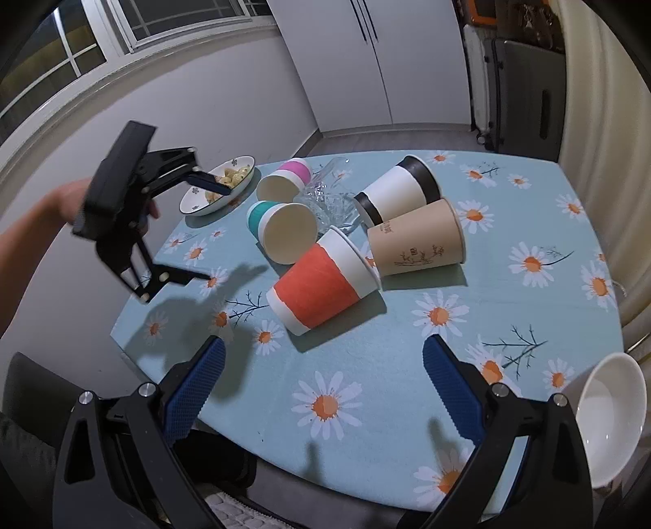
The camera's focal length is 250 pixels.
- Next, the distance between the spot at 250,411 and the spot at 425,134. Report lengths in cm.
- 158.5 centimetres
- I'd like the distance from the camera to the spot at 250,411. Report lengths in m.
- 0.214 metres
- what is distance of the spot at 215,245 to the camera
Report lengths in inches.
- 16.0 inches
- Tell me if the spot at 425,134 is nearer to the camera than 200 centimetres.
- yes
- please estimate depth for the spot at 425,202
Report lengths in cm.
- 26.2 centimetres
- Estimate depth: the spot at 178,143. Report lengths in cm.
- 71.1 centimetres
